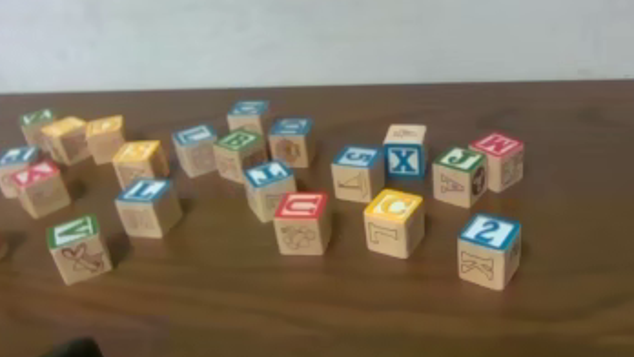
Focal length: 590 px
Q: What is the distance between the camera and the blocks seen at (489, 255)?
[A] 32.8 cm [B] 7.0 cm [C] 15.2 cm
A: A
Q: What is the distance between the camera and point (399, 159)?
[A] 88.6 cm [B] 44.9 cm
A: B
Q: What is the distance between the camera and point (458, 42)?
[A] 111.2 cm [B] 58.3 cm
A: B
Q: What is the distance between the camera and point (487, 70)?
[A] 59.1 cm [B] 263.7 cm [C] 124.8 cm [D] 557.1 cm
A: A
